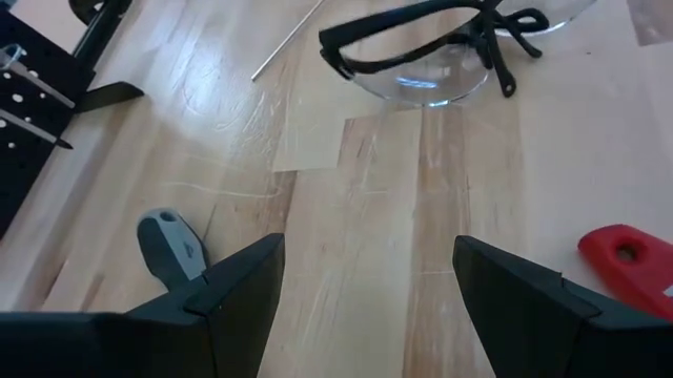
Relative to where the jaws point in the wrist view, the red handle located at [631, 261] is 0.2 centimetres down.
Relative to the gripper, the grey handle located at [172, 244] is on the left.
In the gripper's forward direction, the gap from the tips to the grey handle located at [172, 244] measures 6.2 centimetres.
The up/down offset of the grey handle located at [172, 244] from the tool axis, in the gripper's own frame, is 3.0 centimetres down.
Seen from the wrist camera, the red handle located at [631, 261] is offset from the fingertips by 8.3 centimetres right.
